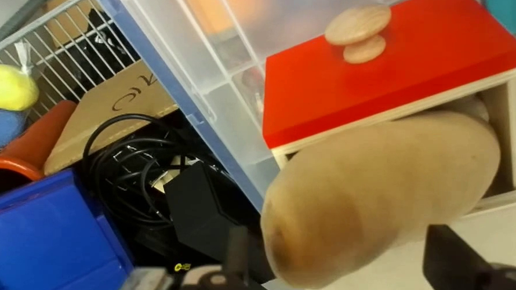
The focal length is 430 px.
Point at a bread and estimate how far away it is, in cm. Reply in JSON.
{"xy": [396, 176], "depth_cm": 17.3}
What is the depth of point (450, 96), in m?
0.18
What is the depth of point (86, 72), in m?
0.66
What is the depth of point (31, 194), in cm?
45.6
